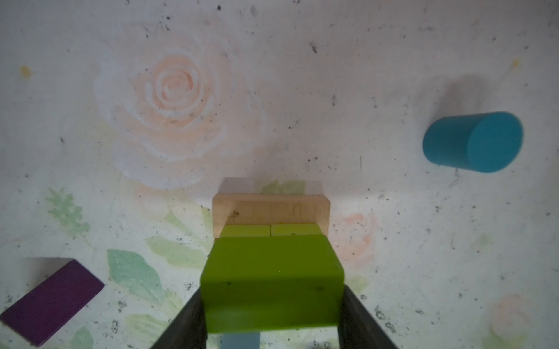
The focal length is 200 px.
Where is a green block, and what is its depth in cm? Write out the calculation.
Pixel: (280, 229)
Opposite edges: (271, 230), (320, 228)
Size in the image = √((320 - 271)² + (230 - 228)²) = 49 px
True size ≈ 2.9 cm
Depth = focal length · true size / size in the image = 200 · 2.9 / 49 = 11.8 cm
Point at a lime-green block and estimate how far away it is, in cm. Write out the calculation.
Pixel: (272, 281)
Opposite edges: (201, 285), (343, 280)
Size in the image = √((343 - 201)² + (285 - 280)²) = 142 px
True size ≈ 5.9 cm
Depth = focal length · true size / size in the image = 200 · 5.9 / 142 = 8.3 cm
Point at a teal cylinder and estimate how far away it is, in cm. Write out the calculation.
Pixel: (476, 142)
Opposite edges: (470, 114), (476, 170)
Size in the image = √((476 - 470)² + (170 - 114)²) = 56 px
True size ≈ 2.9 cm
Depth = focal length · true size / size in the image = 200 · 2.9 / 56 = 10.4 cm
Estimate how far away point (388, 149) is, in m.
0.132
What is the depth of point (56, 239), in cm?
14.0
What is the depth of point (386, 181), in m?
0.137
